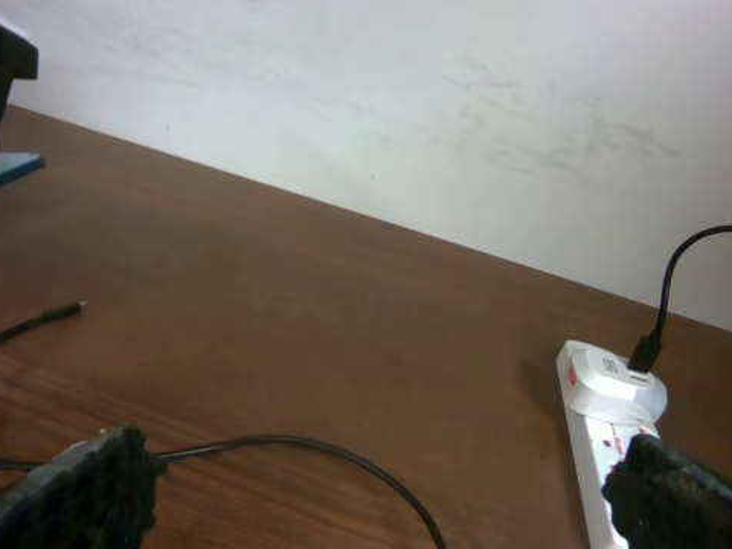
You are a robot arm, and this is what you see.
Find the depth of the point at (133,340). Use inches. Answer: ~13.7in.
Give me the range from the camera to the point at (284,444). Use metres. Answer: ~0.302m.
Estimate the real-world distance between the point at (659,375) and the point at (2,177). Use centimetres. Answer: ~58.7cm.
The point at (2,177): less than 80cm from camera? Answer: Yes.
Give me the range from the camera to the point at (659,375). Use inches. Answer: ~18.8in.
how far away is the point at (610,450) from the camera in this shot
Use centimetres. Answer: ~32.5cm.
